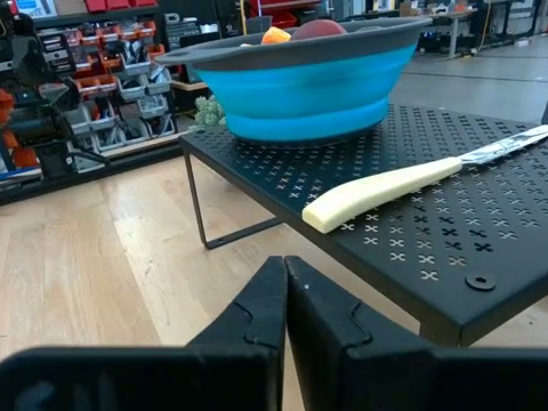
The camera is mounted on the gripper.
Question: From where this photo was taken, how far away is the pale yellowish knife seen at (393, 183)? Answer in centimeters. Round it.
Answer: approximately 20 centimeters

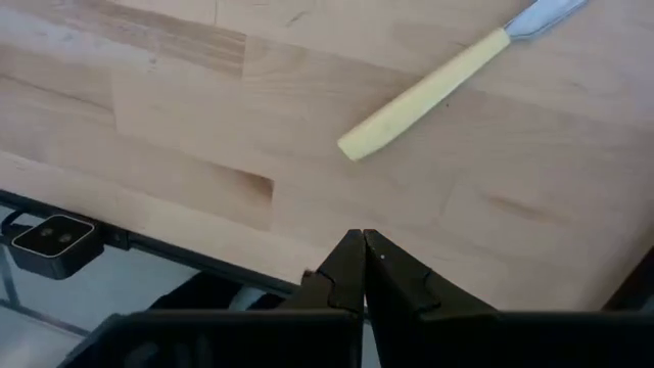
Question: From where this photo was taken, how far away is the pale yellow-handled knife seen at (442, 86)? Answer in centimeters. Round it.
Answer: approximately 19 centimeters

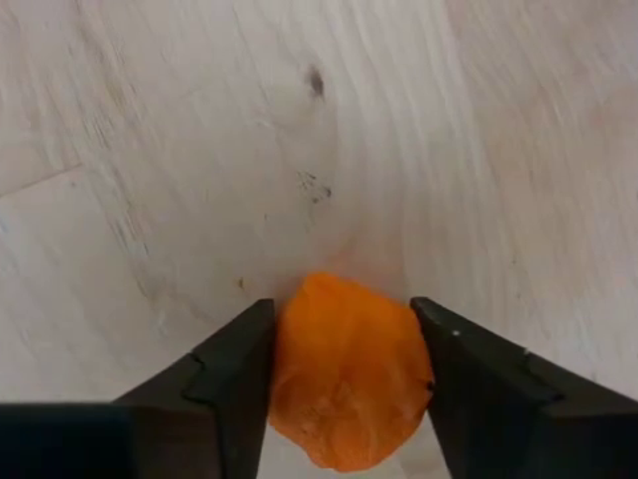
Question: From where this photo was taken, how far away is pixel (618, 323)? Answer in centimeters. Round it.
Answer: approximately 13 centimeters

